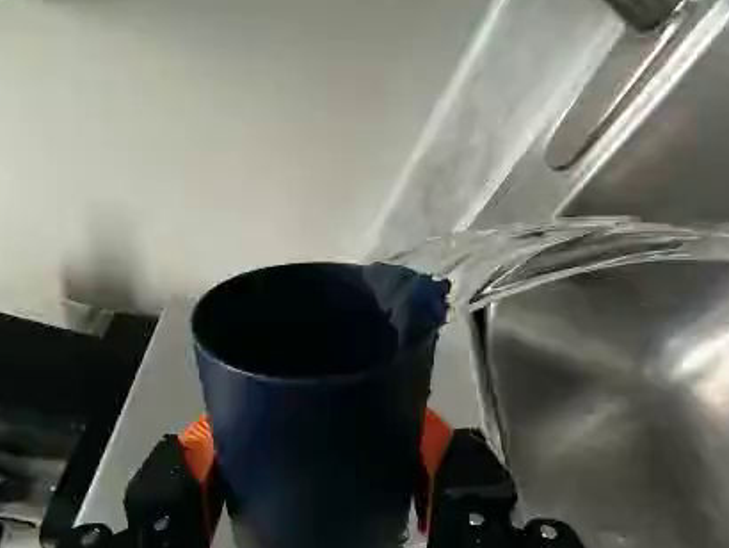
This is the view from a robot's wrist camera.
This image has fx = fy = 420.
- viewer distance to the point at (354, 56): 0.45 meters.
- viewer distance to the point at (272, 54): 0.45 meters.
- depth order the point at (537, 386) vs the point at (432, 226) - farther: The point at (432, 226).
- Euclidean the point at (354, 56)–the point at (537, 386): 0.36 meters.
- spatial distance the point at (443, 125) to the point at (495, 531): 0.42 meters.
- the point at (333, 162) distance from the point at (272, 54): 0.13 meters.
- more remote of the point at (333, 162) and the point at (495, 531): The point at (333, 162).
